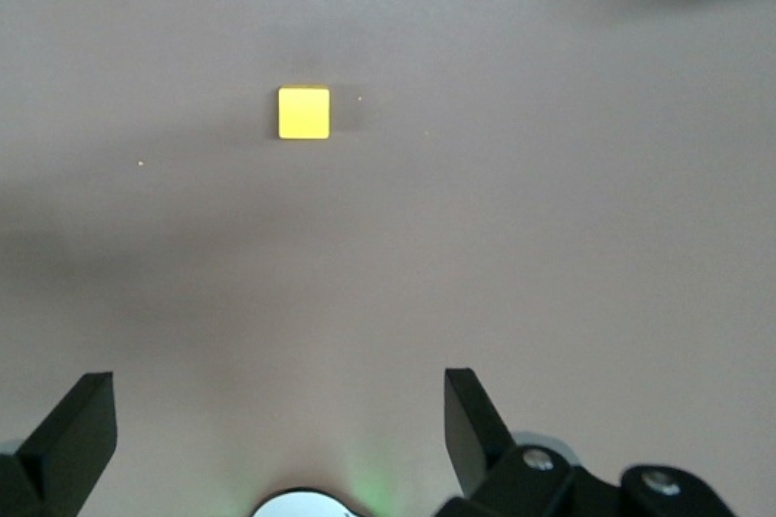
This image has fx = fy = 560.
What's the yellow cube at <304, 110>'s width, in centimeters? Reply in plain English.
Roughly 4.8 cm.
